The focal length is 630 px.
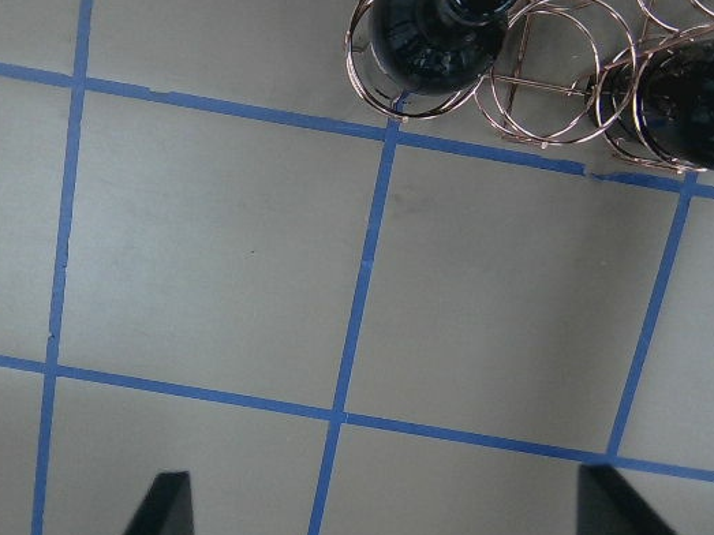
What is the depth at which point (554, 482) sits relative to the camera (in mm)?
556

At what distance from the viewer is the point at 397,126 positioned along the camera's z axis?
1.585 ft

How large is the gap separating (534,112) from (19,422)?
49.6cm

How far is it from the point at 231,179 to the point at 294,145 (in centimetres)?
5.6

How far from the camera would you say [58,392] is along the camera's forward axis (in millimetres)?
531

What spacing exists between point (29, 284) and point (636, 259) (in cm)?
49.2

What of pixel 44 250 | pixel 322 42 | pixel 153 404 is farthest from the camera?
pixel 153 404

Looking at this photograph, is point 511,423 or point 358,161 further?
point 511,423

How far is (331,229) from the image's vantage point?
50.1cm

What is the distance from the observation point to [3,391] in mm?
530

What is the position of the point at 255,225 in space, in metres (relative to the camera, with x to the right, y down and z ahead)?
(-0.081, -0.033, 0.500)

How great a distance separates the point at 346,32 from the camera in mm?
466

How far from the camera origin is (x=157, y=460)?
1.793 feet

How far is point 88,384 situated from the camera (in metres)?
0.529

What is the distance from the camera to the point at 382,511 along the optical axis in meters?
0.561

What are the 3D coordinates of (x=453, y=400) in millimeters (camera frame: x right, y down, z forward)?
(81, 112, 537)

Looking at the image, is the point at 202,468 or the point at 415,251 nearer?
the point at 415,251

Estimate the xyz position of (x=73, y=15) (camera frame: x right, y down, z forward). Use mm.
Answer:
(-213, -189, 460)

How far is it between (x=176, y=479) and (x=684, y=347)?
0.498 meters

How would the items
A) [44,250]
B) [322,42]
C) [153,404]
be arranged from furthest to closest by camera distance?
1. [153,404]
2. [44,250]
3. [322,42]

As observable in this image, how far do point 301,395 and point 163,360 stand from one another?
11.9 centimetres

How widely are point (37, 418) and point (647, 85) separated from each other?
0.526 metres
